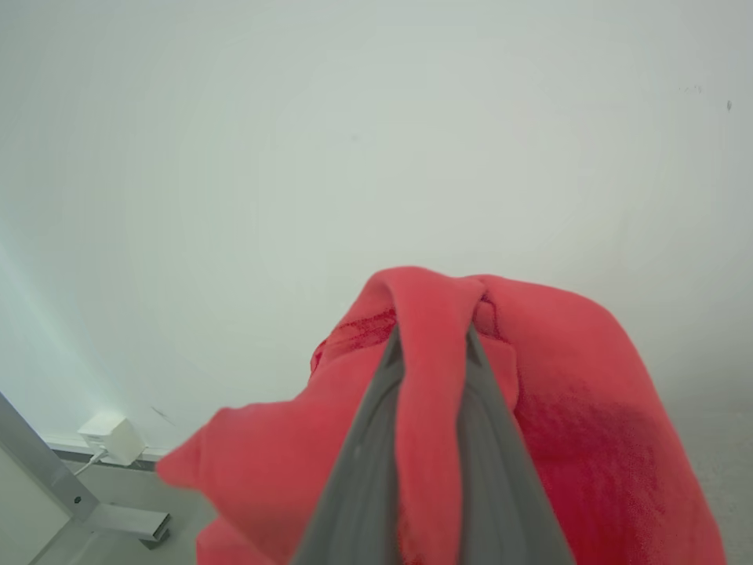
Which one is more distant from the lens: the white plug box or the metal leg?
The white plug box
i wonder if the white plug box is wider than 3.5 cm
Yes
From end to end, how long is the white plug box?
About 11.5 cm
